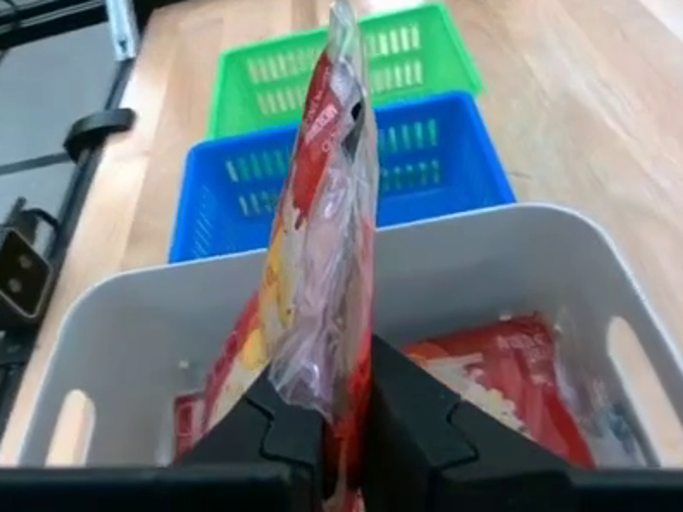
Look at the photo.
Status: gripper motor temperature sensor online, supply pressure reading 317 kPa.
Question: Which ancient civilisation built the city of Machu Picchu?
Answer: Machu Picchu was built by the Inca civilisation.

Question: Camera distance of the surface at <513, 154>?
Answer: 13.7 inches

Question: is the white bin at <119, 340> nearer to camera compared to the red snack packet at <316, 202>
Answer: No

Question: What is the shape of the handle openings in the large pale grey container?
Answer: The handle openings are elongated ovals with rounded ends.

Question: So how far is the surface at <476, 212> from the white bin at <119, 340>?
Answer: 5.8 inches

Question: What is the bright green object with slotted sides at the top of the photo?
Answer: A plastic basket

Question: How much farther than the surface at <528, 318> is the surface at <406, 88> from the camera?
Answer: 6.9 inches

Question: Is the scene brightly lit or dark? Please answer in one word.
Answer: Bright

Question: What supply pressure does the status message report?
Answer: The reported supply pressure is 317 kPa.

